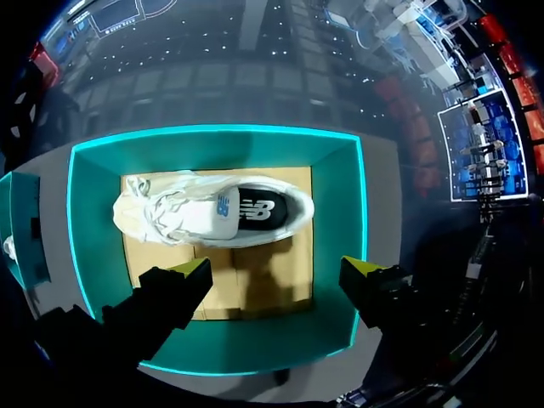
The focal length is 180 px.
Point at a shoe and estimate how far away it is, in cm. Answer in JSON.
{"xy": [184, 207], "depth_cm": 18.5}
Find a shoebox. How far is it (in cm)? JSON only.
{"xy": [240, 346], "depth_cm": 19.6}
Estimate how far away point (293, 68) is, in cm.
34.0
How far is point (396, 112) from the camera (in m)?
0.427
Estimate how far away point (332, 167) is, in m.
0.252
